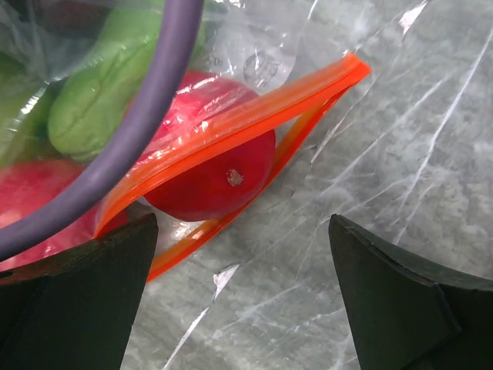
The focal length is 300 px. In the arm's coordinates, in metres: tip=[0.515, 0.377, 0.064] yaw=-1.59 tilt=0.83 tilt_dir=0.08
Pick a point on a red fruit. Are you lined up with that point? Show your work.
Red fruit: pixel (209, 181)
Where the gripper would land if it went straight down: (252, 208)
Gap right in the picture ~ -0.012 m
Gap up in the picture ~ 0.020 m
Picture right, in the arm's axes = (cos(yaw), sin(yaw)) = (cos(-1.59), sin(-1.59)) = (-0.019, -1.000)
Picture up, in the arm's axes = (-sin(yaw), cos(yaw)) = (1.000, -0.019)
Move = gap right * picture right + gap up * picture up = -0.012 * (-0.019, -1.000) + 0.020 * (1.000, -0.019) = (0.020, 0.012) m
Target = tip + move = (0.515, 0.377) + (0.020, 0.012) = (0.535, 0.389) m
Length of the move = sqrt(0.020**2 + 0.012**2) = 0.023 m
Lined up (within 0.02 m)? 0.023 >= 0.02, so no
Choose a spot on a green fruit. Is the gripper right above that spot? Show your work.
Green fruit: pixel (96, 104)
Where the gripper would land if it went straight down: (252, 208)
Gap right in the picture ~ -0.081 m
Gap up in the picture ~ 0.060 m
Picture right, in the arm's axes = (cos(yaw), sin(yaw)) = (cos(-1.59), sin(-1.59)) = (-0.019, -1.000)
Picture up, in the arm's axes = (-sin(yaw), cos(yaw)) = (1.000, -0.019)
Move = gap right * picture right + gap up * picture up = -0.081 * (-0.019, -1.000) + 0.060 * (1.000, -0.019) = (0.062, 0.080) m
Target = tip + move = (0.515, 0.377) + (0.062, 0.080) = (0.577, 0.457) m
Length of the move = sqrt(0.062**2 + 0.080**2) = 0.101 m
Lined up (within 0.02 m)? 0.101 >= 0.02, so no
